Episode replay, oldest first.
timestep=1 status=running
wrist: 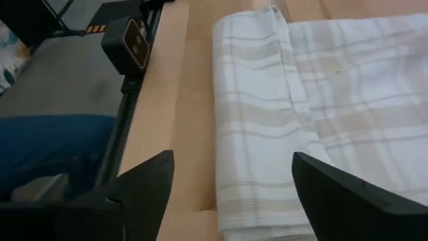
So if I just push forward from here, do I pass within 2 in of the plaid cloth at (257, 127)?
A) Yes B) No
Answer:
A
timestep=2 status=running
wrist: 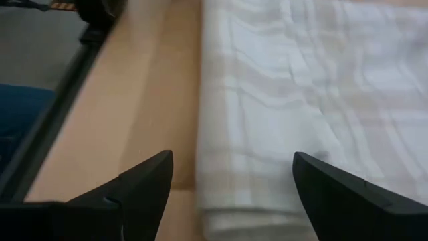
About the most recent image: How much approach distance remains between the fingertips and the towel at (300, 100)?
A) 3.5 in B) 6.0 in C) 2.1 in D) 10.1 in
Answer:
C
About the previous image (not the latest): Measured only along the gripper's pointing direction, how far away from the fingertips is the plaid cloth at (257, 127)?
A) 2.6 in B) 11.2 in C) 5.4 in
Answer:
A
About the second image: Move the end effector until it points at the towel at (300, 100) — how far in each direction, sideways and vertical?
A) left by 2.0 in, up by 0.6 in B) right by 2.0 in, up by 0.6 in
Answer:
B
